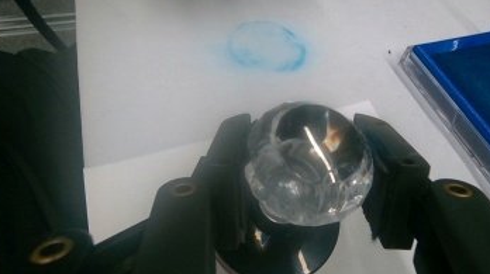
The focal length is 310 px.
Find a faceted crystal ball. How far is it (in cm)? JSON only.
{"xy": [309, 166], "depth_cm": 8.0}
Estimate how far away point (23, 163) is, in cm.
15.7
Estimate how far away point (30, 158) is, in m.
0.161
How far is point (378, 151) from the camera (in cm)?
8.7
